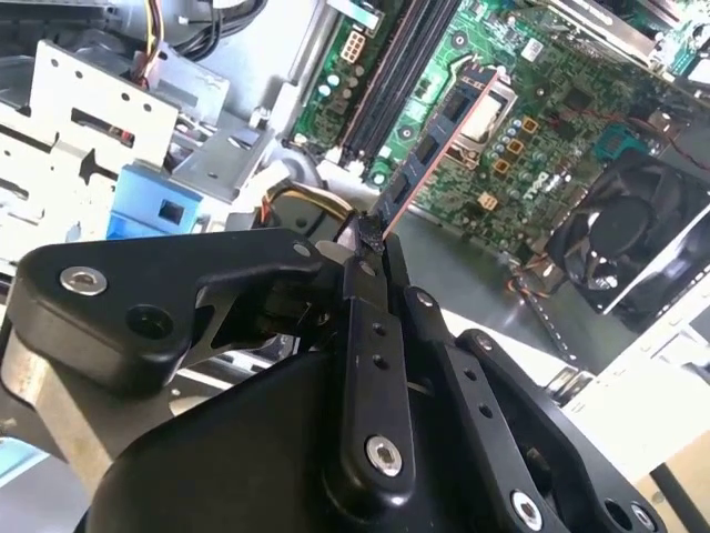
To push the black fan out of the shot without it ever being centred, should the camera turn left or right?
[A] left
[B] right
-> [A]
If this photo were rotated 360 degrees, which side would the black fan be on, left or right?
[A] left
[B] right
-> [B]
